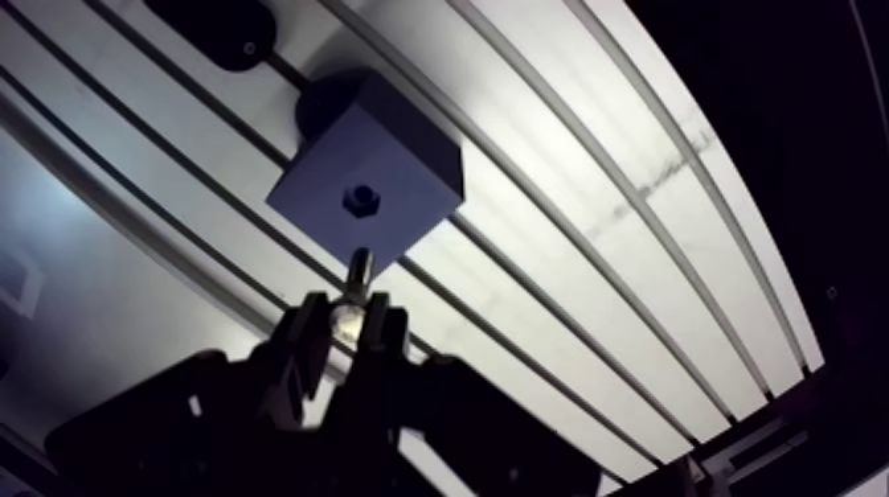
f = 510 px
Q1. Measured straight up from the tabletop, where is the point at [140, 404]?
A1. 231mm

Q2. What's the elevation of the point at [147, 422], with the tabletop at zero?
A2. 234mm

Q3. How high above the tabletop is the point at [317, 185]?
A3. 70mm

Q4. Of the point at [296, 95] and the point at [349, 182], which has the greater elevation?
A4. the point at [349, 182]

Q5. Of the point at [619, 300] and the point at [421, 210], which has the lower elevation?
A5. the point at [619, 300]

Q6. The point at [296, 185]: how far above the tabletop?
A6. 70mm

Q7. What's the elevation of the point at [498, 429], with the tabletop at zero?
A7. 230mm

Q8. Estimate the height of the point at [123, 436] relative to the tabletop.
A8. 240mm

